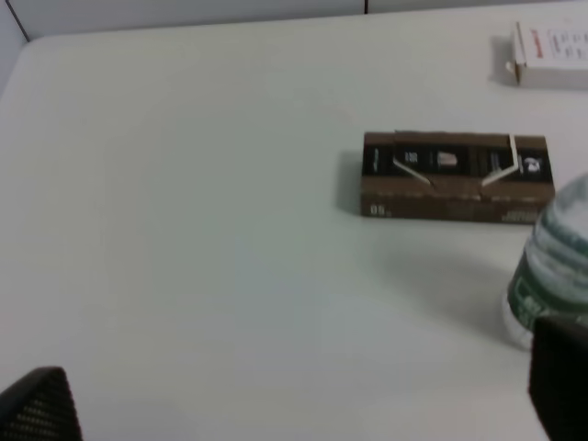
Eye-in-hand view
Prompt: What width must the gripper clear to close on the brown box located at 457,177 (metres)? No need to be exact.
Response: Roughly 0.08 metres

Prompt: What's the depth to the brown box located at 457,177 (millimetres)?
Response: Roughly 454 millimetres

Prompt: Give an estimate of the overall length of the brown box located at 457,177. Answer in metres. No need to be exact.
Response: Roughly 0.15 metres

